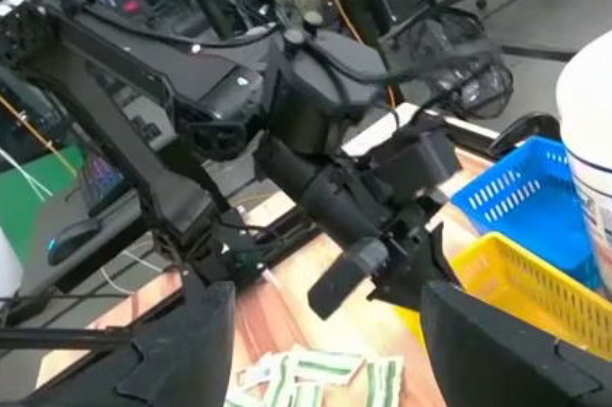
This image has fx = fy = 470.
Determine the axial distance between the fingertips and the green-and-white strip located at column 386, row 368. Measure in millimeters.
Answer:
257 millimeters
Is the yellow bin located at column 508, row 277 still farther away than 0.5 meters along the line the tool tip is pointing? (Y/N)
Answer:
N
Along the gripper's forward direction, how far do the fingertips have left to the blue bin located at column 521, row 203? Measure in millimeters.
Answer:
370 millimeters
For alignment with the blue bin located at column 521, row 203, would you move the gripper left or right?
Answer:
right
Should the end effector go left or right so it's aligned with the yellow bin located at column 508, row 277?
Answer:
right
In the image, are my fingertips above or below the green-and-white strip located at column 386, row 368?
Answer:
above
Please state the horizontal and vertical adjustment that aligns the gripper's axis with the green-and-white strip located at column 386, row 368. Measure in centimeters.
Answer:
7.7 centimeters to the right and 22.3 centimeters down
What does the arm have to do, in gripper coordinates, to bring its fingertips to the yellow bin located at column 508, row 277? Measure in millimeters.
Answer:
184 millimeters to the right, 141 millimeters down and 278 millimeters forward
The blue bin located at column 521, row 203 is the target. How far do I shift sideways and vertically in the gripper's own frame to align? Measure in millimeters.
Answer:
231 millimeters to the right and 102 millimeters down
